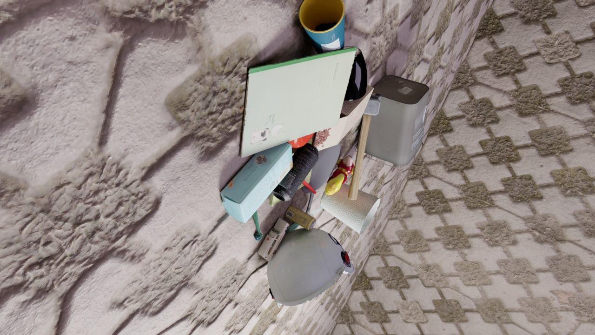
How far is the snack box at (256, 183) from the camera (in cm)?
85.1
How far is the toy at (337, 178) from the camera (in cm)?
132.5
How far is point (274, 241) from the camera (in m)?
1.099
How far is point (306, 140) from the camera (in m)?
1.025
